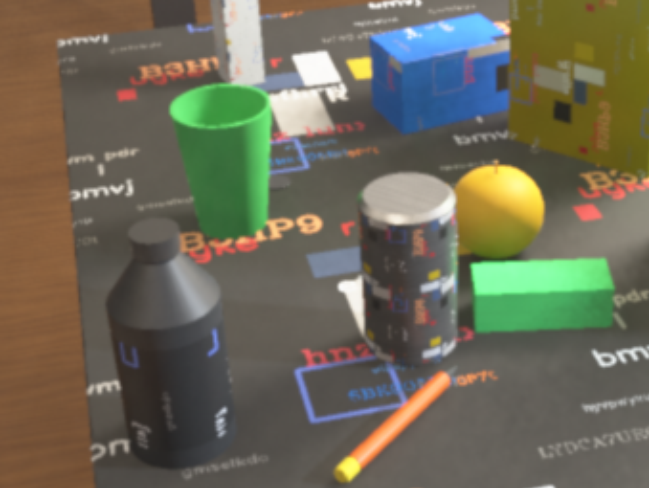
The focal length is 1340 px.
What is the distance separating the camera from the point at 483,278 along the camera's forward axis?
0.96m

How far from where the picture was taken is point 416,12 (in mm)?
1497

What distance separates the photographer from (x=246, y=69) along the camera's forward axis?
134.1 cm

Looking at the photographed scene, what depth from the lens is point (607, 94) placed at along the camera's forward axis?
3.705 ft

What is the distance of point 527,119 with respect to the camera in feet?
3.93

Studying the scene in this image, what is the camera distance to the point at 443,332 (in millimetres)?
924

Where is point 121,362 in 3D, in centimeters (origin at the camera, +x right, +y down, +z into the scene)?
(-12.3, 7.2, 83.0)

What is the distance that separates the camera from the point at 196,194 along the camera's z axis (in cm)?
108.4

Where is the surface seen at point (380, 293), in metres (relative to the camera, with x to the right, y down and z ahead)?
(0.038, 0.034, 0.907)

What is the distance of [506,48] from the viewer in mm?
1239

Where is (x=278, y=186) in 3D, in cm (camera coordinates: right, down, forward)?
(-3.9, -5.0, 116.5)

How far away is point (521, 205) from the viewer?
101.0 centimetres
